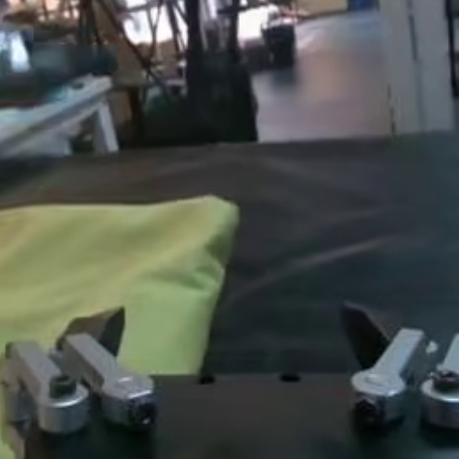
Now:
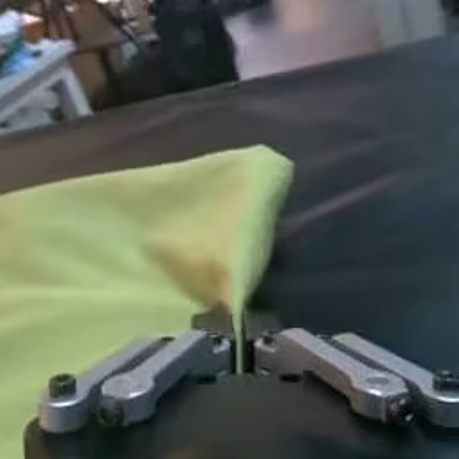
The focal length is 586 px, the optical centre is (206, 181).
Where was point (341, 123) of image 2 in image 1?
[352, 190]
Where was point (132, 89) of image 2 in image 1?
[154, 130]
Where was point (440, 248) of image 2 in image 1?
[418, 297]
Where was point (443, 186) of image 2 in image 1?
[428, 252]
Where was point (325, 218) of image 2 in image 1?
[331, 264]
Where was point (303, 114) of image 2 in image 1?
[321, 178]
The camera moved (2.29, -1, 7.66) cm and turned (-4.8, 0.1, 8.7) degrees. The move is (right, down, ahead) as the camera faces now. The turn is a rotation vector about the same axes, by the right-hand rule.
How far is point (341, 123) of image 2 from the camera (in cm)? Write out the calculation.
Same point in image 1: (352, 190)
Lens distortion: small
Corrected for the turn = (352, 190) rotated by (4.8, -0.1, -8.7) degrees = (347, 119)
Disparity in x = 347 - 341 = 6 px, too small to triangulate
Depth by eye ~ 39.6 cm
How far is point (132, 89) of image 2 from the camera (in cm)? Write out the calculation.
Same point in image 1: (154, 130)
Lens distortion: small
Corrected for the turn = (154, 130) rotated by (4.8, -0.1, -8.7) degrees = (141, 89)
Disparity in x = 141 - 132 = 9 px, too small to triangulate
Depth by eye ~ 198.4 cm
